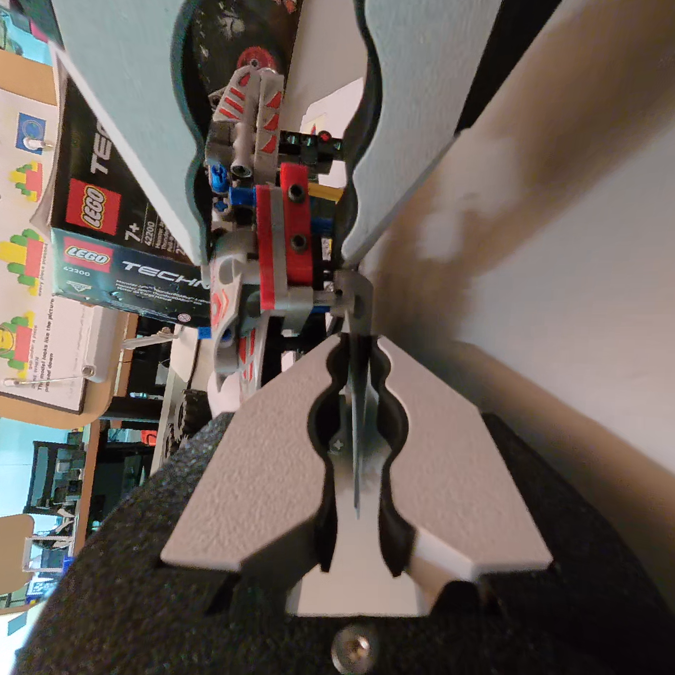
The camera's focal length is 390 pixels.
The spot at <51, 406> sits 0.421 meters from the camera.
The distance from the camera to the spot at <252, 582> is 0.059 meters.
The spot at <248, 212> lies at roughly 0.151 meters from the camera.
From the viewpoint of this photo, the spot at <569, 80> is 0.124 meters away.
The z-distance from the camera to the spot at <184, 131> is 0.093 meters.
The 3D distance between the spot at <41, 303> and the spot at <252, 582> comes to 0.457 meters.
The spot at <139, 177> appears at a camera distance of 0.106 meters.
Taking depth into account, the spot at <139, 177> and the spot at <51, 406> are 0.416 meters apart.
